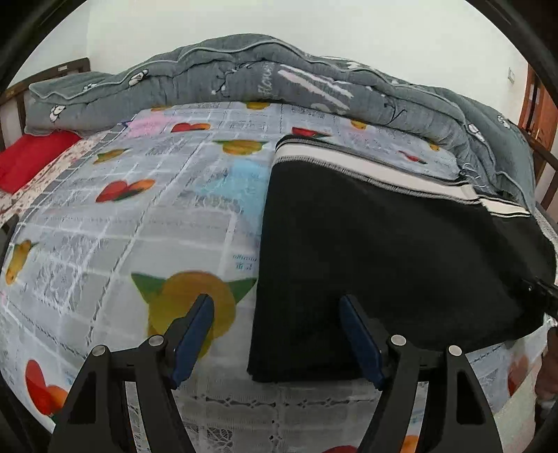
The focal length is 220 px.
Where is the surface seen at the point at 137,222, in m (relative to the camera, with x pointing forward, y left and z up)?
(0.160, 0.121, 0.017)

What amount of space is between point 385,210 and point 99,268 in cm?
24.0

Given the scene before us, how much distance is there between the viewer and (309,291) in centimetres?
11.8

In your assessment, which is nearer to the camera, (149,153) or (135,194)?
(135,194)

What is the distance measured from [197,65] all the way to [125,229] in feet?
1.660

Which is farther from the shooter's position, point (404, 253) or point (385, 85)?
point (385, 85)

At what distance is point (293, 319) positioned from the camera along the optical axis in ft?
0.352

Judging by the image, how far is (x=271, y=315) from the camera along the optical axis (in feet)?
0.358

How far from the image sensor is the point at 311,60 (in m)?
0.381

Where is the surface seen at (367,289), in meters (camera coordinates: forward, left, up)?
(0.120, -0.056, -0.029)

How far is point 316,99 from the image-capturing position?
1.298ft

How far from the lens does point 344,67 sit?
38.6 centimetres

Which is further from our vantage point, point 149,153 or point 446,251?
point 149,153

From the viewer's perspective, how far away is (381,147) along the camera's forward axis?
38.2 centimetres

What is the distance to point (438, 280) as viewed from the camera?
0.403 ft

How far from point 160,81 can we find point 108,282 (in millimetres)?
560

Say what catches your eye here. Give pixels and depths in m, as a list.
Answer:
- bed (140,227): 0.157 m

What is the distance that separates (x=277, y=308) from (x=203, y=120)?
42.4 cm
